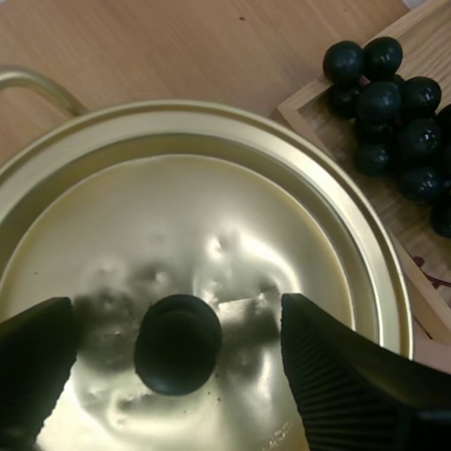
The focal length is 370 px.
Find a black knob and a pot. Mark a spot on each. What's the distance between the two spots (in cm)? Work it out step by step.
Black knob: pixel (178, 343), depth ≈ 10.1 cm
Pot: pixel (292, 221), depth ≈ 14.0 cm
Offset across the image ≈ 5.2 cm
Depth offset = 14.0 - 10.1 = 3.9 cm
Total distance = sqrt(offset across the image^2 + depth offset^2) = sqrt(5.2^2 + 3.9^2) = 6.5 cm
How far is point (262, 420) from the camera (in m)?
0.129
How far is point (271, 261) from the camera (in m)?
0.135
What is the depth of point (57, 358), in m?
0.108
